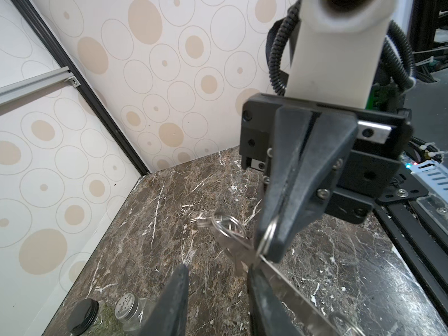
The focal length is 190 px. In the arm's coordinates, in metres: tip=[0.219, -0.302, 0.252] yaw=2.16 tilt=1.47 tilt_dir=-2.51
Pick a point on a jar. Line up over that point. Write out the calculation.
Jar: at (92, 320)
Going straight down, the gripper lands: below the image
Error right in the image ≈ -0.266 m
Error up in the image ≈ 0.070 m
Image right, in the arm's axes = (cos(yaw), sin(yaw)) = (cos(2.16), sin(2.16)) = (-0.556, 0.831)
Image up, in the arm's axes = (-sin(yaw), cos(yaw)) = (-0.831, -0.556)
Move = error right × image right + error up × image up = -0.266 × (-0.556, 0.831) + 0.070 × (-0.831, -0.556) = (0.090, -0.260) m
Target = tip + move = (0.219, -0.302) + (0.090, -0.260) = (0.309, -0.562) m
Length of the move = √(0.090² + (-0.260)²) = 0.275 m
Already lined up (within 0.02 m)? 0.275 ≥ 0.02, so no
